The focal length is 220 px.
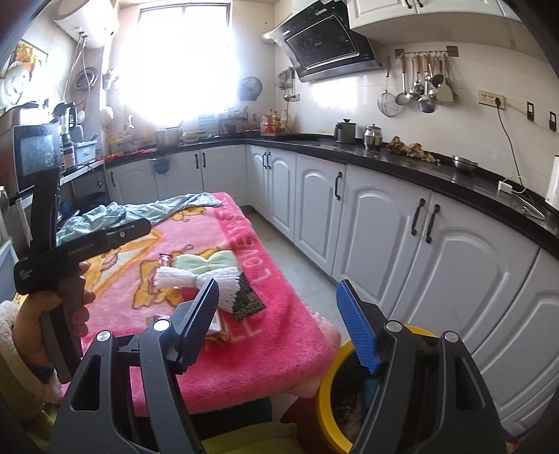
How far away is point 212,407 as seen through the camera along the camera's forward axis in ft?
0.61

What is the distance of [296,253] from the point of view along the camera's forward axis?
4.834 feet

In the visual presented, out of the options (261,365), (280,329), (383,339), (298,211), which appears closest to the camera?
(383,339)

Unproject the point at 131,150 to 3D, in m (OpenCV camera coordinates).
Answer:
(-1.401, -0.757, 1.594)

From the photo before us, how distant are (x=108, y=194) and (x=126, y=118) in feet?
2.44

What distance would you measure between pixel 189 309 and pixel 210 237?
469 millimetres

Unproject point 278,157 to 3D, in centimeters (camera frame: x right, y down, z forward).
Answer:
(0.6, -47.2, 134.0)

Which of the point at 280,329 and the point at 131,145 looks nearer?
the point at 280,329

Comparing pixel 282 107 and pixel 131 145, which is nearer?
pixel 131 145

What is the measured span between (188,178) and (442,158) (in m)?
1.82

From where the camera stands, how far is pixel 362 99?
3.931 ft

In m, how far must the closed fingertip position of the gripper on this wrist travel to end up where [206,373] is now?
0.20

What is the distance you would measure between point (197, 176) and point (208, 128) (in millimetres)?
706

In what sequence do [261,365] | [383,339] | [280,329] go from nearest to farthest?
[383,339]
[261,365]
[280,329]

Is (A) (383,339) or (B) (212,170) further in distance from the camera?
(B) (212,170)

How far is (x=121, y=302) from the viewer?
312 mm

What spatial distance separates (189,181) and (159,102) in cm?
98.6

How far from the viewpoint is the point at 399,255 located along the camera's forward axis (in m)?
0.68

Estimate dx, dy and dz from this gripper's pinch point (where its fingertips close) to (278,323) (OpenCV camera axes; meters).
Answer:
(0.001, 0.104, 0.171)

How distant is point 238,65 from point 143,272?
243.5 cm

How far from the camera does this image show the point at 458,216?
1.444ft

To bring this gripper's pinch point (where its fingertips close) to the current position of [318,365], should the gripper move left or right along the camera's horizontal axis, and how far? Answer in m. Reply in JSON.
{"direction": "right", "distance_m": 0.055}

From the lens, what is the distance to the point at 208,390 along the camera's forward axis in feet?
0.65

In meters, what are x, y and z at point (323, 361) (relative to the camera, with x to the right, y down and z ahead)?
(0.063, 0.181, 0.249)

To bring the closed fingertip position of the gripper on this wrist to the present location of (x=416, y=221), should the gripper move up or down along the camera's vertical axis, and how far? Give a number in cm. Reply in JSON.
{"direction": "up", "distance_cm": 6.3}

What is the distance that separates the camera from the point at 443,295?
51.4cm

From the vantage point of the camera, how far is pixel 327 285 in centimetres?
116.5
